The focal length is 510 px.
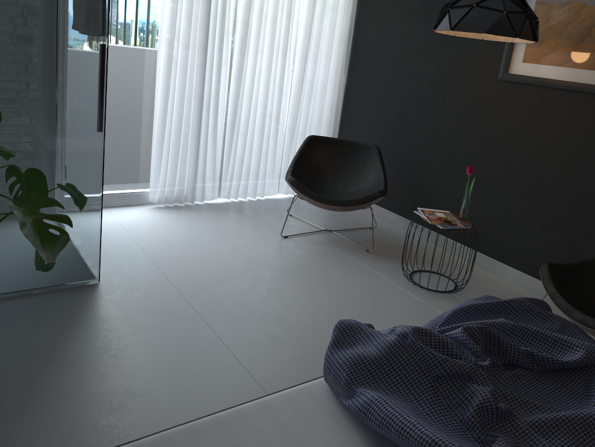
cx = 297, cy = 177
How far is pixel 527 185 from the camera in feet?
11.2

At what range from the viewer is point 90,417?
6.09 ft

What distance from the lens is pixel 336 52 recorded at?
469cm

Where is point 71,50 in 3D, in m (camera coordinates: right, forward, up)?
(-1.06, 2.41, 0.60)

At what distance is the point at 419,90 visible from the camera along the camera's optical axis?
414 cm

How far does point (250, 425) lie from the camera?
1315 mm

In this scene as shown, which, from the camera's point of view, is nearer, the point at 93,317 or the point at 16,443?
the point at 16,443

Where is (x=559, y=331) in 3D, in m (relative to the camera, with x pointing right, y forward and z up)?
(0.85, 1.67, -0.50)

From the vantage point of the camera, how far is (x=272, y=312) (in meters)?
2.74

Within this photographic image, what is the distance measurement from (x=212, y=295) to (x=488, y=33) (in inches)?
80.7

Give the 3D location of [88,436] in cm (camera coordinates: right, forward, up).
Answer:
(-72, 177, -89)

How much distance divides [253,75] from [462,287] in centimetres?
231

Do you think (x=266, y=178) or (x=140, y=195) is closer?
(x=140, y=195)

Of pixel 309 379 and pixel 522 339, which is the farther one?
pixel 309 379

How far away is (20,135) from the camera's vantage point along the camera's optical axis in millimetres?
2389

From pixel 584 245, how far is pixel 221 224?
2.46 m

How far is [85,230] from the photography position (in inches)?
106

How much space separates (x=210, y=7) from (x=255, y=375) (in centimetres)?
274

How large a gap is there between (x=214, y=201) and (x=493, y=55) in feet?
8.14

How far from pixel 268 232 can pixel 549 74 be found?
2198 mm

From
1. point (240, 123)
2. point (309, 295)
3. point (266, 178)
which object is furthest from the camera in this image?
point (266, 178)

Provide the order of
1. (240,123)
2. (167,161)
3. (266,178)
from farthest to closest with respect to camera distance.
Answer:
(266,178)
(240,123)
(167,161)

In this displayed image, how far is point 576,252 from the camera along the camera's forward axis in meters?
3.18
